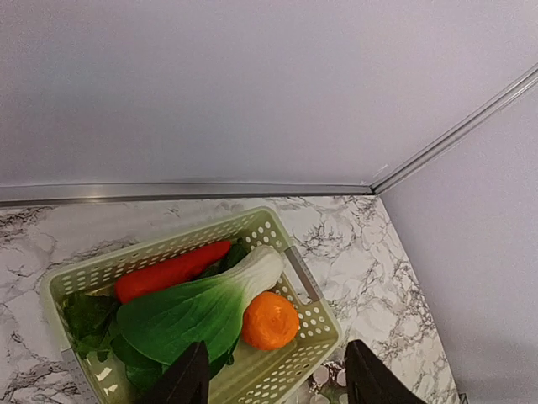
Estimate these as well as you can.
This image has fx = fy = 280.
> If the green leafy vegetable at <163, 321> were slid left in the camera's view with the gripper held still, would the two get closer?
no
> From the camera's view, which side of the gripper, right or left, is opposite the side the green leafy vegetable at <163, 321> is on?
right
